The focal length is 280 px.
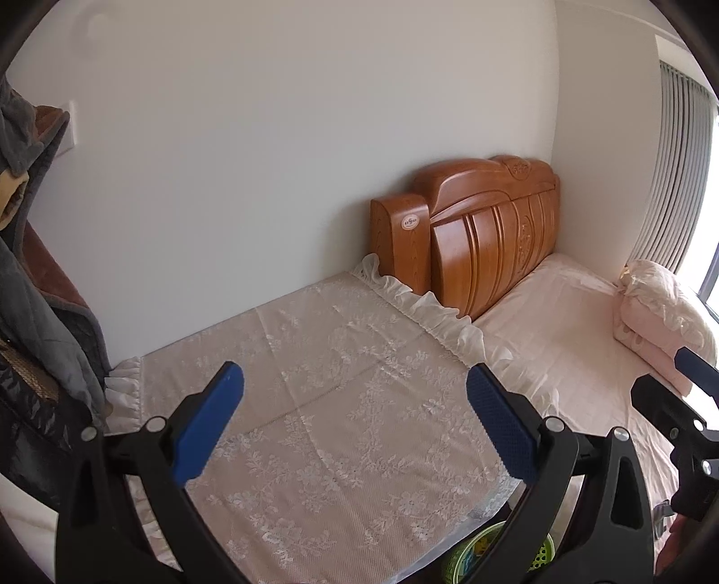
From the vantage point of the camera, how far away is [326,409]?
16.19 inches

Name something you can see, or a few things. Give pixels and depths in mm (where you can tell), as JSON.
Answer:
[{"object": "lace tablecloth", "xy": [342, 404]}, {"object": "wooden headboard", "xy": [485, 238], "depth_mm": 836}, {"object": "white wall", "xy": [270, 157], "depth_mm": 490}]

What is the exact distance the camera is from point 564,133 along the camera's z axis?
113.1cm

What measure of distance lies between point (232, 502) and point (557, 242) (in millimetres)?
2043

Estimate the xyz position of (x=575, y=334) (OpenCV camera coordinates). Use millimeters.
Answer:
(960, 182, 911)

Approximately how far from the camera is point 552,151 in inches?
49.34

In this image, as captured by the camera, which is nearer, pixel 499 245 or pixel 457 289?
pixel 457 289

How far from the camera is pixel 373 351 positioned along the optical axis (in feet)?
1.664

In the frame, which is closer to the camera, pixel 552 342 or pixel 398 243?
pixel 398 243

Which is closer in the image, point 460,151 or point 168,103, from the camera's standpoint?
point 168,103

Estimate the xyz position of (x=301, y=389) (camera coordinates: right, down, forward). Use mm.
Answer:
(-89, 163, 440)

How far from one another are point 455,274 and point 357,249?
29.8 centimetres

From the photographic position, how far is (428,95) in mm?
613

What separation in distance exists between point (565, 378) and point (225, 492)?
104.9 centimetres

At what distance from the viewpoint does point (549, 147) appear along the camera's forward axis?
3.949ft

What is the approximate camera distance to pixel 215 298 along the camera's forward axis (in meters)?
0.558

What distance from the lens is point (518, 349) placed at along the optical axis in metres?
0.874

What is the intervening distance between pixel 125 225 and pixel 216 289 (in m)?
0.249
